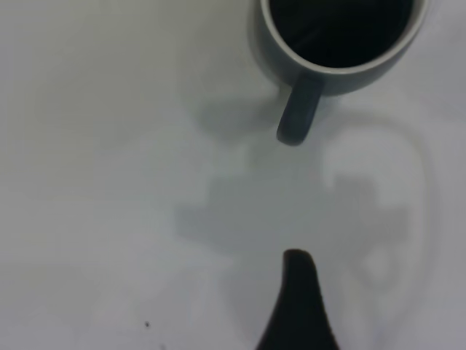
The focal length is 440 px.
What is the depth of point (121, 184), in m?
0.340
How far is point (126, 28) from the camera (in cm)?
33.1
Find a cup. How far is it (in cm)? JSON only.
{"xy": [313, 80], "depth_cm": 22.6}
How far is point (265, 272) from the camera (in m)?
0.333
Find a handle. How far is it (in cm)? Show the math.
Pixel: (303, 101)
Edges: (287, 144), (311, 79)
Apparent size = √((311 − 287)² + (144 − 79)²) = 69 px
Actual size ≈ 3.5 cm
Distance = focal length × actual size ÷ apparent size = 440 × 3.5 ÷ 69 = 22.3 cm
